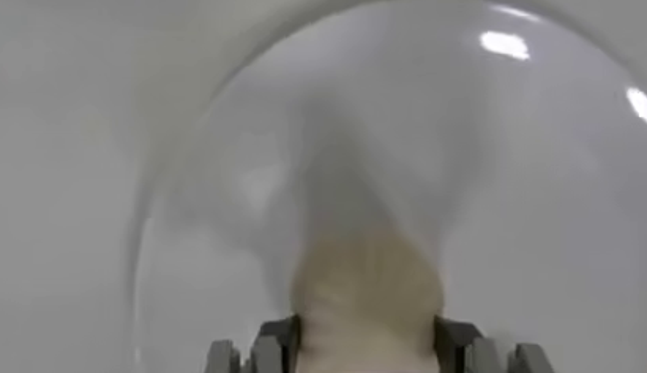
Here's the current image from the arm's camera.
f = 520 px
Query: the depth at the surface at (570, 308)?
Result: 29.1 cm.
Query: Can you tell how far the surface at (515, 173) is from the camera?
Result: 29.0 cm.
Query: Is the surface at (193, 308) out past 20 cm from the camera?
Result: Yes.
